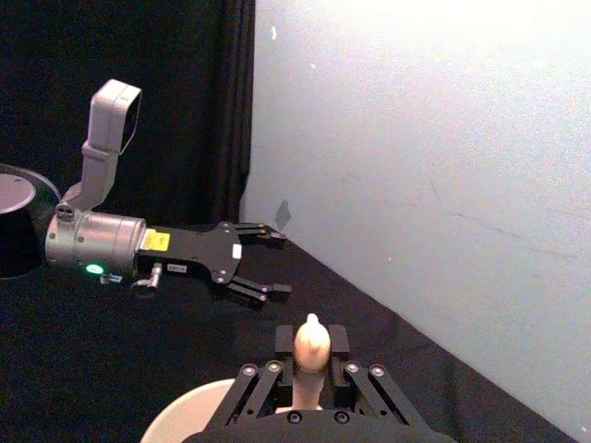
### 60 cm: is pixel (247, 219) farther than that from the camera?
yes

